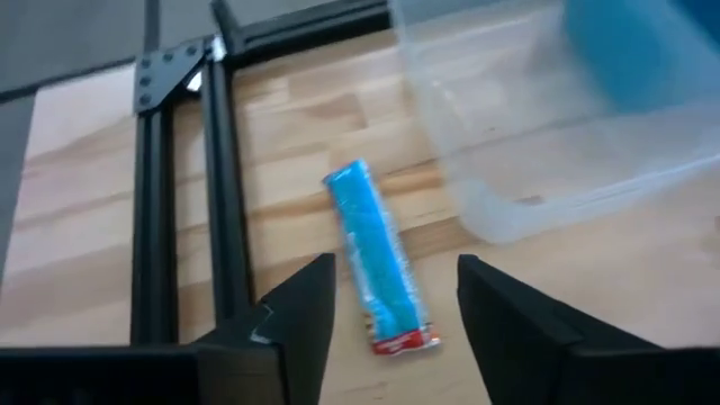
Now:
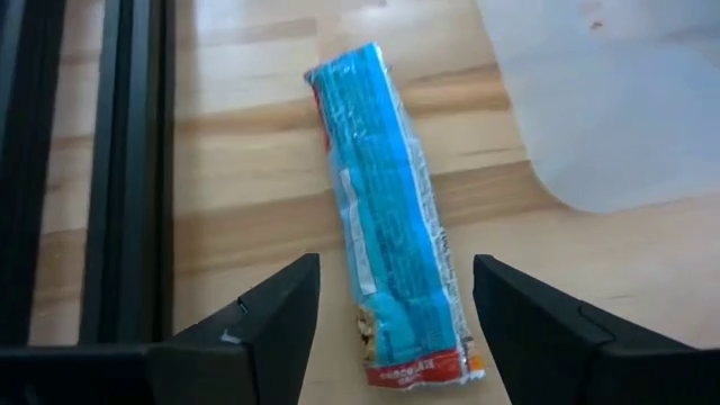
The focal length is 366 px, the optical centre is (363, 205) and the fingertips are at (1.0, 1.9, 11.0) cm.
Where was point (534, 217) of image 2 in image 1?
[465, 249]
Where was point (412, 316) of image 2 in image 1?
[394, 311]
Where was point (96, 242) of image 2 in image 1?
[218, 287]
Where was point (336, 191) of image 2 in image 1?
[346, 246]
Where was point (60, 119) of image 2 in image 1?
[181, 219]
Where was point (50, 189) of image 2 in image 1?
[180, 260]
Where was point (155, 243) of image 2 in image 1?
[247, 286]
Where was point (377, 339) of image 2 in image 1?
[375, 325]
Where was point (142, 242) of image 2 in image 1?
[242, 285]
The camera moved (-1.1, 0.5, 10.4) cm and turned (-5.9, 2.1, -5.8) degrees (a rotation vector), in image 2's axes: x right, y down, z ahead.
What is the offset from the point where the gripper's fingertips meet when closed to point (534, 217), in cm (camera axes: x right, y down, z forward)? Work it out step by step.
In image 1: (465, 249)
Lens distortion: small
Without the rotation = (465, 249) rotated by (5.9, -2.1, 5.8) degrees = (447, 220)
Shift in x = 447 - 534 = -87 px
Pixels from centre = 447 - 363 = 84 px
Depth = (focal length * move right - pixels from centre * move ahead) / shift = (366 * (-1.1) - 84 * 10.4) / (-87) = (-402.6 - 873.6) / (-87) = -1276.2 / (-87) = 14.7 cm
Right of the camera = (x - centre x) * depth / focal length = (534 - 363) * 14.7 / 366 = 6.9 cm
Down from the camera = (y - centre y) * depth / focal length = (217 - 205) * 14.7 / 366 = 0.5 cm
From the fingertips = (right, down, depth) - fingertips = (6.9, 0.5, 14.7) - (1.0, 1.9, 11.0) = (5.9, -1.4, 3.7) cm
Is that point where the fingertips would close? no
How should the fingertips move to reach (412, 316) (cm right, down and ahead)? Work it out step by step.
In image 1: (394, 311)
Lens distortion: small
Without the rotation = (394, 311) rotated by (5.9, -2.1, 5.8) degrees = (371, 273)
Shift in y = 273 - 316 = -43 px
Pixels from centre = 273 - 205 = 68 px
Depth = (focal length * move down - pixels from centre * move ahead) / shift = (366 * 0.5 - 68 * 10.4) / (-43) = (183 - 707.2) / (-43) = -524.2 / (-43) = 12.2 cm
Right of the camera = (x - centre x) * depth / focal length = (412 - 363) * 12.2 / 366 = 1.6 cm
Down from the camera = (y - centre y) * depth / focal length = (316 - 205) * 12.2 / 366 = 3.7 cm
From the fingertips = (right, down, depth) - fingertips = (1.6, 3.7, 12.2) - (1.0, 1.9, 11.0) = (0.6, 1.8, 1.2) cm
Is that point where the fingertips would close? no
